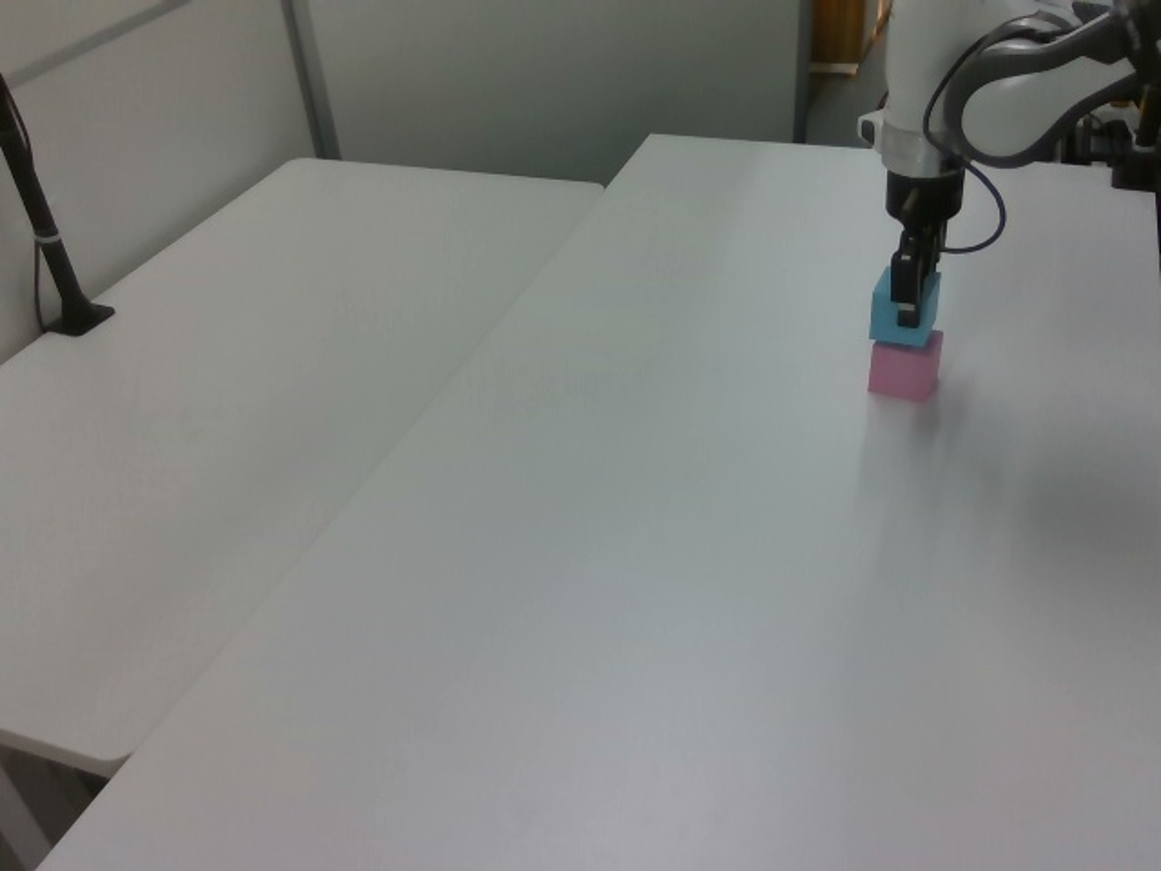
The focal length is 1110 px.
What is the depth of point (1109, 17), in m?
0.864
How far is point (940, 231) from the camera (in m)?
1.155
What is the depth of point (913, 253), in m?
1.114
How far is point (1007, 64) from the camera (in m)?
0.904
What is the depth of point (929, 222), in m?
1.108
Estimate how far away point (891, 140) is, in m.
1.073
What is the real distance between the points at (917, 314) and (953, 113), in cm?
27.6
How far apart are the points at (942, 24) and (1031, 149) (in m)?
0.147
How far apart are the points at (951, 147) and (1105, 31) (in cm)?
20.4
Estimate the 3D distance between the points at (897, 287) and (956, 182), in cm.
11.7
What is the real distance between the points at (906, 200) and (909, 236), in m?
0.040
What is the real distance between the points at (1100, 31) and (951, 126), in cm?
13.7
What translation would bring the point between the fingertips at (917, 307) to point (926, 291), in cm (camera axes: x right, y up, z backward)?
1.5, 2.0, -1.7
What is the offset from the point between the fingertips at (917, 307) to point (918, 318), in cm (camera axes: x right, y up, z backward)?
-0.9, -1.6, 3.6
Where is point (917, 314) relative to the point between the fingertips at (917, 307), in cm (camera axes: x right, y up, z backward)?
-1.1, -1.2, 3.8
